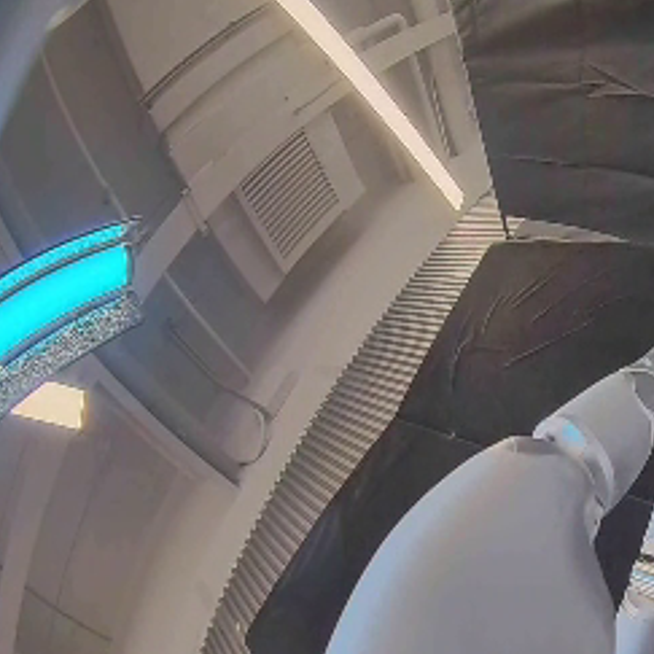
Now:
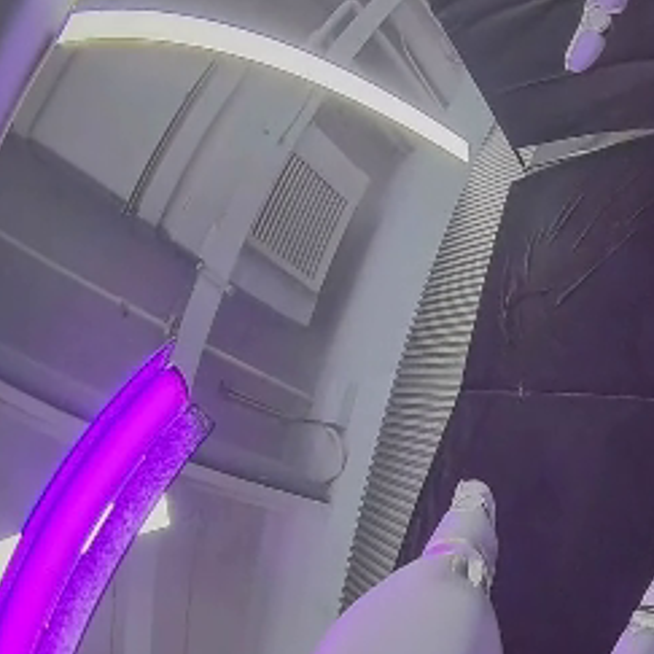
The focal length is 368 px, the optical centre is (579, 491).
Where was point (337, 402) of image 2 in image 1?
[273, 388]
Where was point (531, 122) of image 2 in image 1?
[523, 196]
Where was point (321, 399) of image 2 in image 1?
[258, 380]
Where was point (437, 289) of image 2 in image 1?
[397, 315]
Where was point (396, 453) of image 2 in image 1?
[316, 458]
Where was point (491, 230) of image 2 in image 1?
[461, 280]
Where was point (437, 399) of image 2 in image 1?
[369, 419]
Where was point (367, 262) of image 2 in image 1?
[339, 267]
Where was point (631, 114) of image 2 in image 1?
[612, 217]
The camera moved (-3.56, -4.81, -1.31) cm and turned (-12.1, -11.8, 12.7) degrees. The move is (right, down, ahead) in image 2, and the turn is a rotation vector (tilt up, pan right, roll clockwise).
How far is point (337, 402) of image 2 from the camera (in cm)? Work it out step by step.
Match in image 1: (273, 388)
Lens distortion: too large to triangulate
Depth ≈ 162.5 cm
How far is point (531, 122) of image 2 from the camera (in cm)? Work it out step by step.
Match in image 1: (523, 196)
Lens distortion: too large to triangulate
Depth ≈ 117.5 cm
